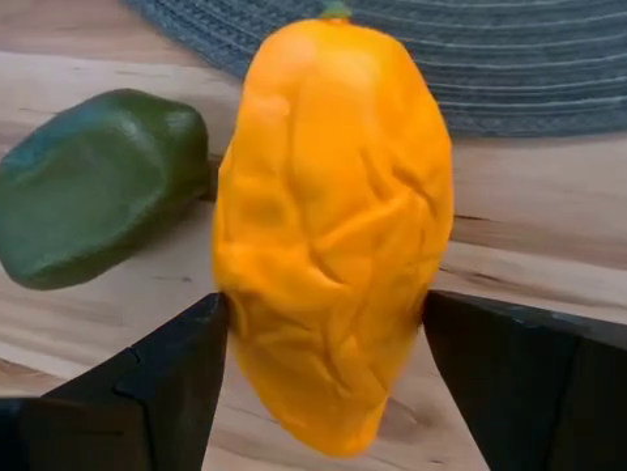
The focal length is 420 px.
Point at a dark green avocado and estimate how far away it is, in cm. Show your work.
Pixel: (102, 177)
Edge pixels: (51, 120), (141, 246)
Size in the image = √((141 − 51)² + (246 − 120)²) = 155 px
Actual size ≈ 4.2 cm
Distance = focal length × actual size / size in the image = 420 × 4.2 / 155 = 11.4 cm
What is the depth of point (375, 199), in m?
0.09
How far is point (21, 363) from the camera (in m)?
0.19
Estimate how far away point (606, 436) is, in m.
0.05
